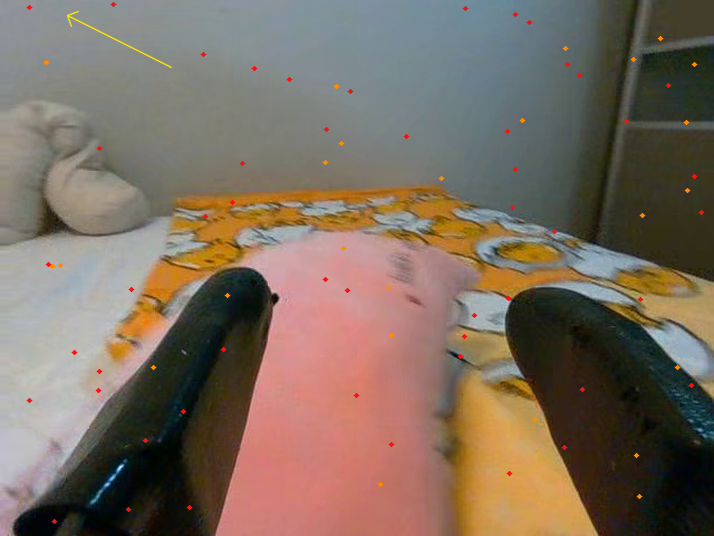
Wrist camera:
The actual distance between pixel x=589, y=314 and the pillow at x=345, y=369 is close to 6.5 in.
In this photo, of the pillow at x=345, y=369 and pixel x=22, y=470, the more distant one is pixel x=22, y=470.
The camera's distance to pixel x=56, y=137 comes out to 39.5 in.
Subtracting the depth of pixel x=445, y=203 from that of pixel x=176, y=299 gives -20.7 in.
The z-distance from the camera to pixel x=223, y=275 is 3.9 in.
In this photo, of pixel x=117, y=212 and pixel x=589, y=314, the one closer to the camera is pixel x=589, y=314.
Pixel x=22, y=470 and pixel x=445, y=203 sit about 39.7 in from each other.
